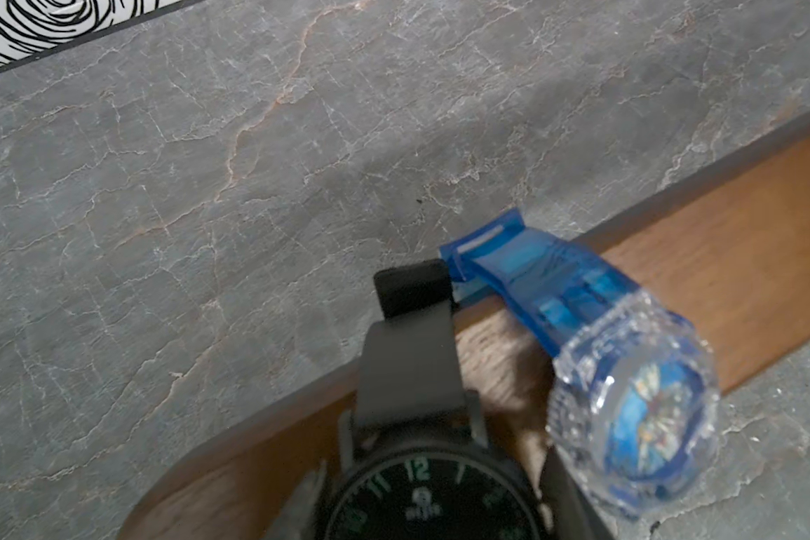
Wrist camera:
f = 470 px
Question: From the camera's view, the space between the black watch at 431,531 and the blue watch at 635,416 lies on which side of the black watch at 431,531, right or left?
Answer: Right.

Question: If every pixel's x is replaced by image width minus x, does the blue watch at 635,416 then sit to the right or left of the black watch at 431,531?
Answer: Left.

